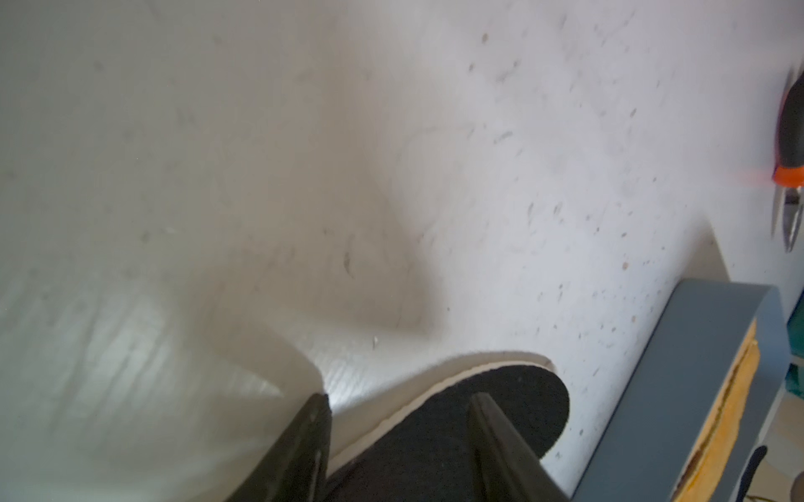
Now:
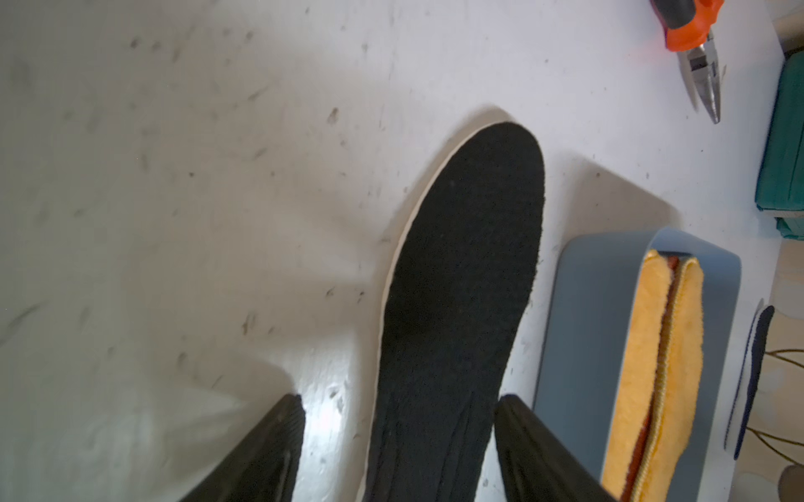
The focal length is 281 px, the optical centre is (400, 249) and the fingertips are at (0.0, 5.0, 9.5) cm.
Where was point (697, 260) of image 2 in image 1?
[758, 346]
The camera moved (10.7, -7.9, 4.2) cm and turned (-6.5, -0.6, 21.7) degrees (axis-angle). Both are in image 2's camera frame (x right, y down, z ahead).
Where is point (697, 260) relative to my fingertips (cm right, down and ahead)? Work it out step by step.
Same point in image 1: (758, 346)
Lens distortion: small, but non-square pixels can throw off triangulation
Estimated depth ~ 20.8 cm
Right of the camera = (x - centre x) * depth / focal length = (697 - 400) * 20.8 / 281 = 22.0 cm
Down from the camera = (y - centre y) * depth / focal length = (260 - 249) * 20.8 / 281 = 0.8 cm
From the fingertips = (right, down, depth) - fingertips = (22.0, 0.8, 20.8) - (0.0, 5.0, 9.5) = (22.0, -4.2, 11.3) cm
Between the fingers? no
